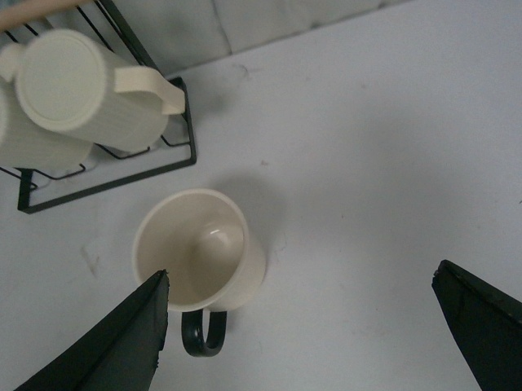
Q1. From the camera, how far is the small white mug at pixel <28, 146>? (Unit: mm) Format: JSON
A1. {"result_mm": 260}

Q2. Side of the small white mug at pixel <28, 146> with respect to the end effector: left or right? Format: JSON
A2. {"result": "left"}

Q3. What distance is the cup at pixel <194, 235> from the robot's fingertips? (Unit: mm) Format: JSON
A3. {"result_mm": 244}

